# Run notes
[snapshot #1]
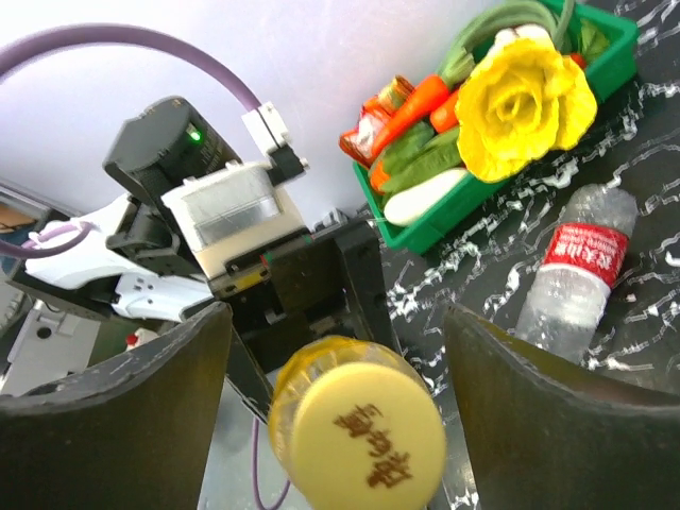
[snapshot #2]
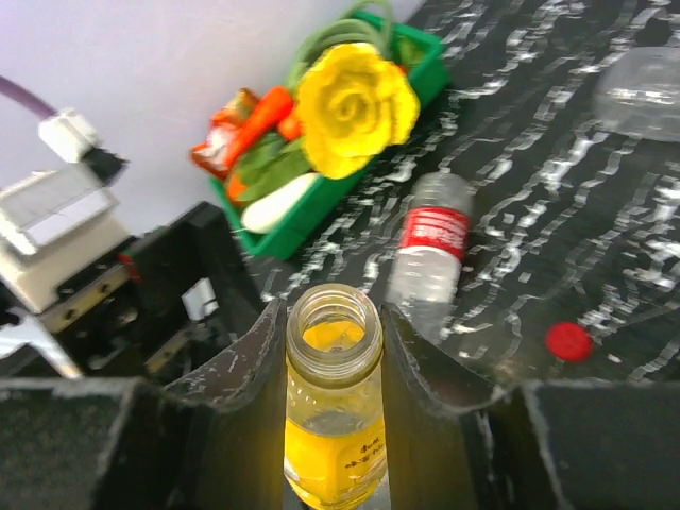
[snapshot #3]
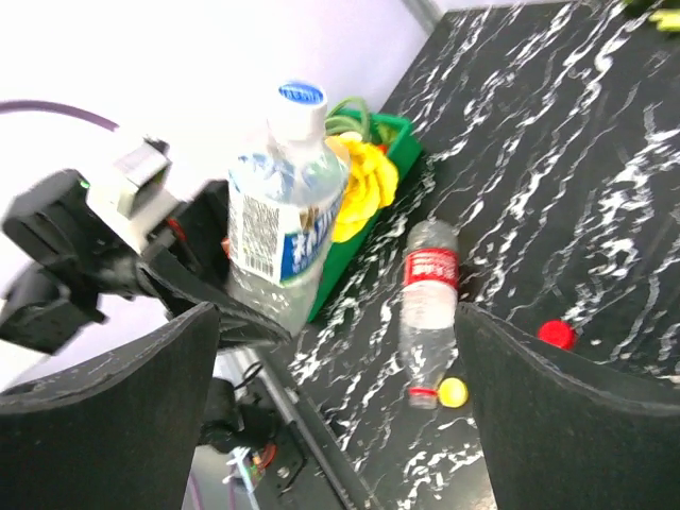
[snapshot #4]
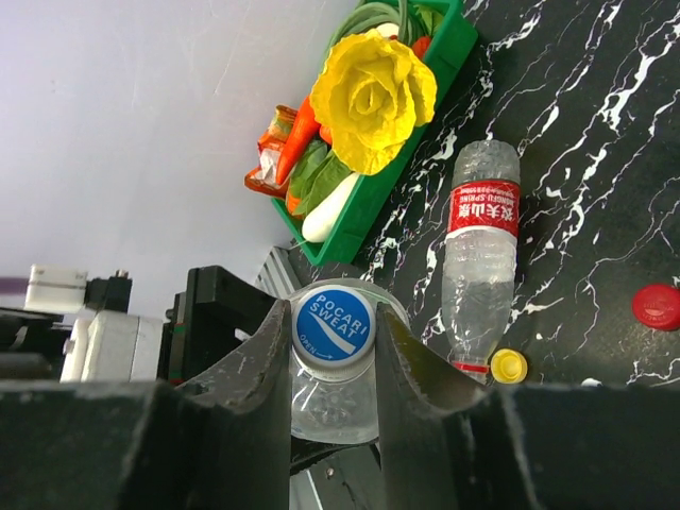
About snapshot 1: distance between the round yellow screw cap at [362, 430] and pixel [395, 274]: 56.3 cm
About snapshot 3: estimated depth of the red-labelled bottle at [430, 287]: 49.1 cm
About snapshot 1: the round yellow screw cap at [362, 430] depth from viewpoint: 7.6 cm
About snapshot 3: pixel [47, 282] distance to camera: 33.2 cm
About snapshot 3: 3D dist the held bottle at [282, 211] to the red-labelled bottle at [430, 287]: 29.6 cm
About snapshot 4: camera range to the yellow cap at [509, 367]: 37.2 cm
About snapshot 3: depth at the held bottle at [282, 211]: 23.6 cm
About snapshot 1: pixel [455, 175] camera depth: 55.1 cm
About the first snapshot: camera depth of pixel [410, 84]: 62.1 cm
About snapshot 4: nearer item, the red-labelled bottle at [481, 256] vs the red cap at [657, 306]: the red cap
